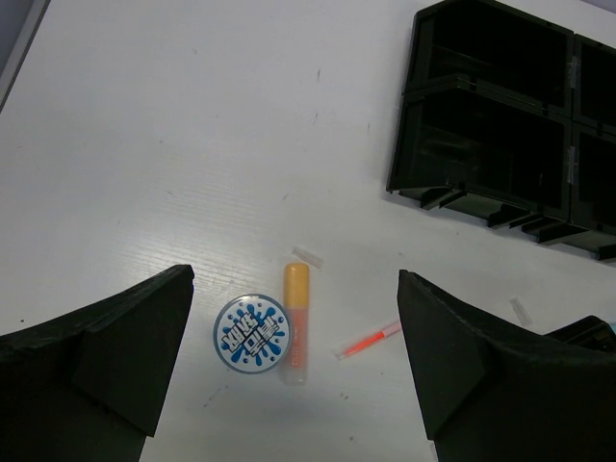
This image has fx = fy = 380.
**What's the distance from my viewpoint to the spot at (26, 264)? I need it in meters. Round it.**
about 0.34 m

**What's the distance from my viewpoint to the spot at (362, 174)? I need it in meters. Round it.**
about 0.43 m

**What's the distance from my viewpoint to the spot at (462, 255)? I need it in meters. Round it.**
about 0.43 m

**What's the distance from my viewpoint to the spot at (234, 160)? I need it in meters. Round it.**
about 0.40 m

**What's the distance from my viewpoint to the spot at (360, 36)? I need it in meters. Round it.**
about 0.47 m

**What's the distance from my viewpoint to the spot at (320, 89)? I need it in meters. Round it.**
about 0.44 m

